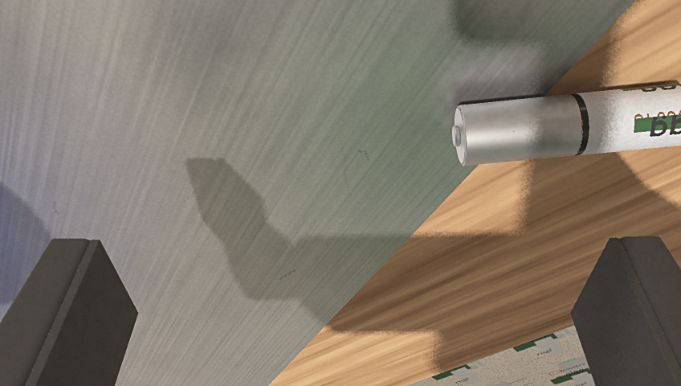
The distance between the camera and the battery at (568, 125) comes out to 116 mm.
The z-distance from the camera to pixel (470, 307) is 189 mm.
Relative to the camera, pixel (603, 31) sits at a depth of 114 mm.
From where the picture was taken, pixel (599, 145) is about 118 mm away.
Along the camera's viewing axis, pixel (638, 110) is 115 mm out.
